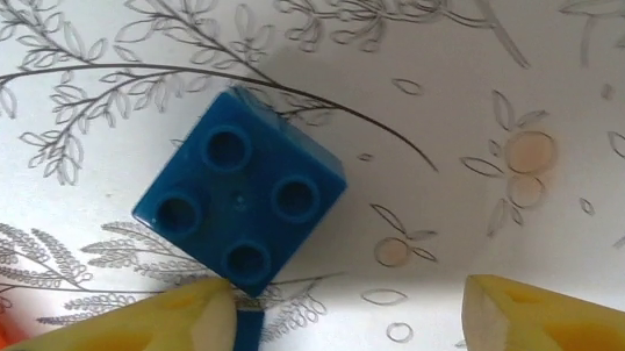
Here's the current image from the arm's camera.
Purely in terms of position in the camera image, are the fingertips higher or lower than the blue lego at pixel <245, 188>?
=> Lower
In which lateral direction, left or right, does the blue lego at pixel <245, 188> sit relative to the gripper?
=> Left
